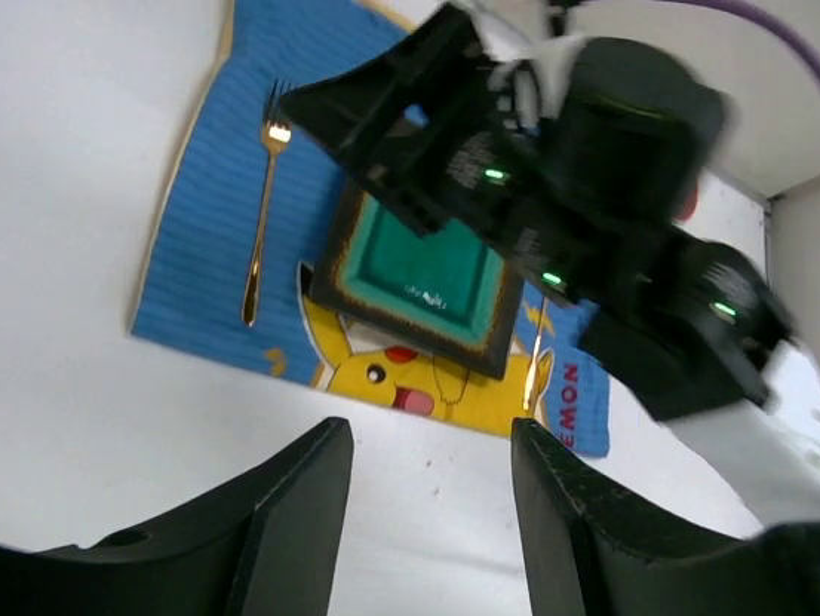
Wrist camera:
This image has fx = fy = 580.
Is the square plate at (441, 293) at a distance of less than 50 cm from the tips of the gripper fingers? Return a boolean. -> true
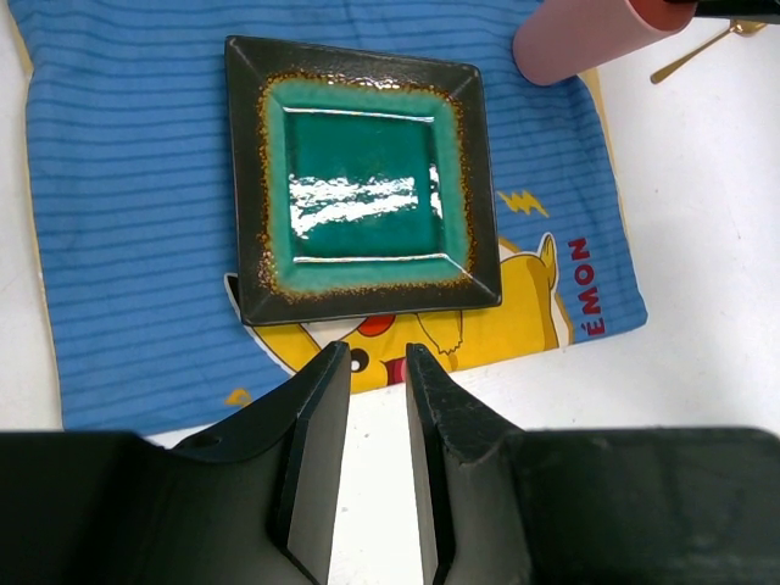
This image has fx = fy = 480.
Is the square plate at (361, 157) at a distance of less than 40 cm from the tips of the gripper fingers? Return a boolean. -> true
